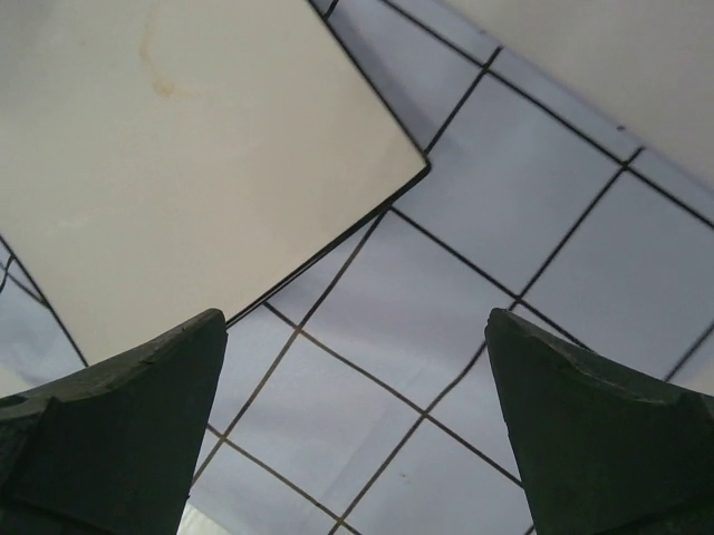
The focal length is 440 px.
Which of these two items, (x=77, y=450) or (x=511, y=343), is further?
(x=511, y=343)

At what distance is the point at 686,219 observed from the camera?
0.688 feet

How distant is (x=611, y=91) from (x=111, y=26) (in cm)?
25.9

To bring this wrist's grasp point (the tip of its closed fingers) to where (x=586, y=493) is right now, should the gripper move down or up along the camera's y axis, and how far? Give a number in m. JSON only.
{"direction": "down", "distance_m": 0.028}

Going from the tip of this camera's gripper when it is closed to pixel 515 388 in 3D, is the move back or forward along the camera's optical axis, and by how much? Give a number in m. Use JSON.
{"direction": "back", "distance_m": 0.028}

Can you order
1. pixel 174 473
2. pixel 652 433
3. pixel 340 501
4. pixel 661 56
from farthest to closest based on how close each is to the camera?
pixel 340 501
pixel 661 56
pixel 174 473
pixel 652 433

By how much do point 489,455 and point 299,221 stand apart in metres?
0.162

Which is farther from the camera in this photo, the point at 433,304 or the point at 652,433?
the point at 433,304

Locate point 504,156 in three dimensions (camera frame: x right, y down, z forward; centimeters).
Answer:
(7.3, -5.6, 21.9)

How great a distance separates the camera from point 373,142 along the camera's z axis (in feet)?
0.693

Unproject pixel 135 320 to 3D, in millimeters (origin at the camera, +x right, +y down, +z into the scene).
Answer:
(-126, 30, 242)

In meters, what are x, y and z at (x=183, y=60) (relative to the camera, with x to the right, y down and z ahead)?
(-0.093, -0.109, 0.228)

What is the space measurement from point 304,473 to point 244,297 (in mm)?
109

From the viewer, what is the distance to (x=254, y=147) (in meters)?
0.227

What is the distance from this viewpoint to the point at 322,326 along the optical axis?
24.0cm

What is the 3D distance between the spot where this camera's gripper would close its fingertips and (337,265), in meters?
0.089

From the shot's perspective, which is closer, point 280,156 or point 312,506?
point 280,156

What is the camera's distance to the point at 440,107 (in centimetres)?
22.0

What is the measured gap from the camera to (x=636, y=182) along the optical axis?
0.693 feet

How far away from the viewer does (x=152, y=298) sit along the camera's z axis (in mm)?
240

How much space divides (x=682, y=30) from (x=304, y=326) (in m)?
0.235

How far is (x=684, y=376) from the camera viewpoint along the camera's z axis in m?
0.217

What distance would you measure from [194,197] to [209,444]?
144mm

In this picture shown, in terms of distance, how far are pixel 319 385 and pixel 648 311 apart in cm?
17.5

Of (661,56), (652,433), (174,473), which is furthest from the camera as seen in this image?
(661,56)

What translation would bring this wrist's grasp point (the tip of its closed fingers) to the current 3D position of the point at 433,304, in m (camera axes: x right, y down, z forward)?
(0.040, 0.003, 0.082)

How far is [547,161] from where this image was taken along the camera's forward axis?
0.216m
